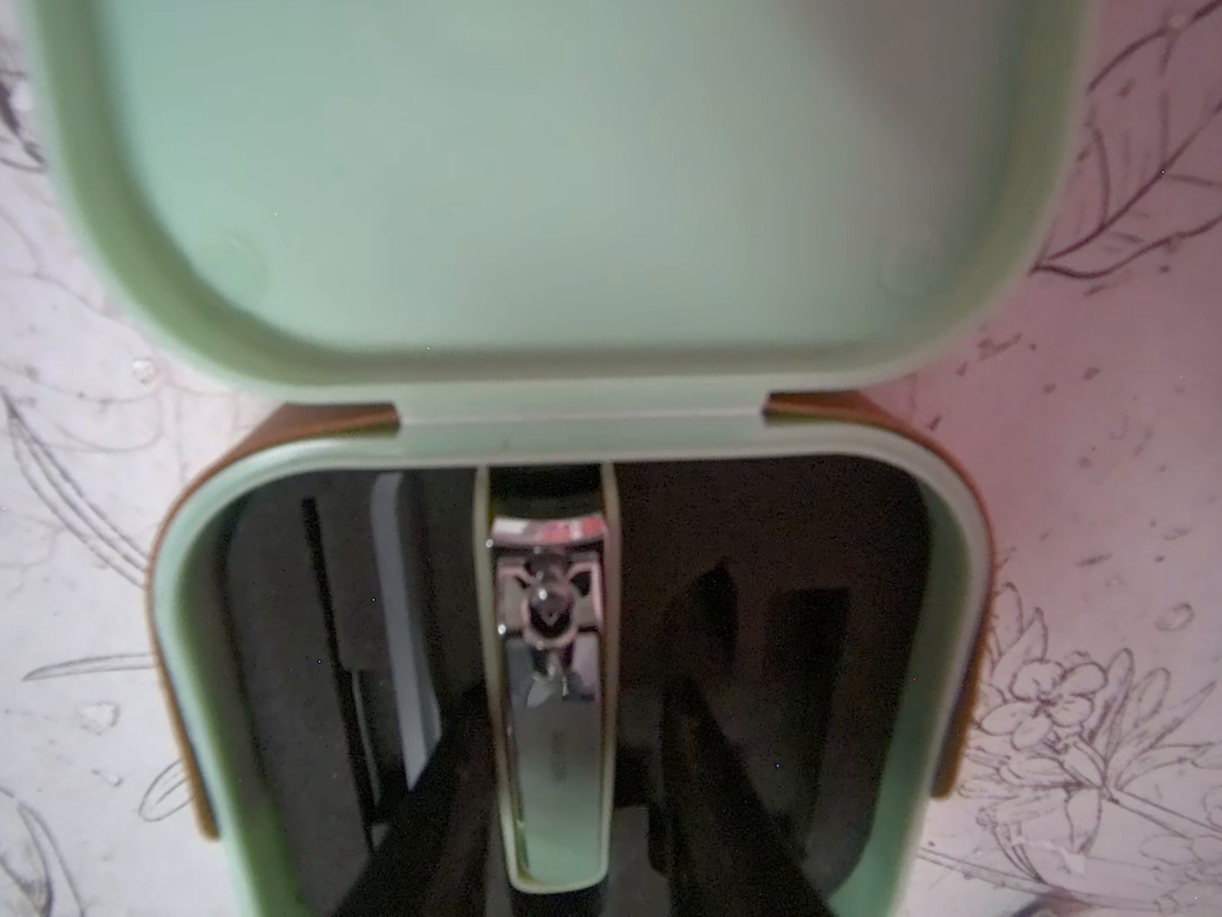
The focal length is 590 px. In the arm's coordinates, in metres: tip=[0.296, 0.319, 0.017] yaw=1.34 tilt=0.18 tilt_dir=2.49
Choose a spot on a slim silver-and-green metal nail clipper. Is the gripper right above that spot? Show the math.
Slim silver-and-green metal nail clipper: at (553, 741)
Where the gripper would land: (585, 715)
Error right in the image: about -0.005 m
Error up in the image: about 0.005 m (measured parallel to the ground, though from here the point appears below the landing spot)
Image right, in the arm's axes = (cos(yaw), sin(yaw)) = (cos(1.34), sin(1.34)) = (0.229, 0.973)
Image up, in the arm's axes = (-sin(yaw), cos(yaw)) = (-0.973, 0.229)
Move = error right * image right + error up * image up = -0.005 * (0.229, 0.973) + 0.005 * (-0.973, 0.229) = (-0.006, -0.004) m
New position = tip + move = (0.296, 0.319) + (-0.006, -0.004) = (0.290, 0.315) m
Distance to move = sqrt((-0.006)^2 + (-0.004)^2) = 0.007 m
Lined up (within 0.02 m)? 0.007 < 0.02, so yes
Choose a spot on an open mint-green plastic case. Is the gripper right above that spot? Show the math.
Open mint-green plastic case: at (183, 596)
Where the gripper would land: (585, 715)
Error right in the image: about -0.050 m
Error up in the image: about 0.031 m
Image right, in the arm's axes = (cos(yaw), sin(yaw)) = (cos(1.34), sin(1.34)) = (0.229, 0.973)
Image up, in the arm's axes = (-sin(yaw), cos(yaw)) = (-0.973, 0.229)
Move = error right * image right + error up * image up = -0.050 * (0.229, 0.973) + 0.031 * (-0.973, 0.229) = (-0.042, -0.042) m
New position = tip + move = (0.296, 0.319) + (-0.042, -0.042) = (0.254, 0.277) m
Distance to move = sqrt((-0.042)^2 + (-0.042)^2) = 0.059 m
Lined up (within 0.02 m)? 0.059 >= 0.02, so no
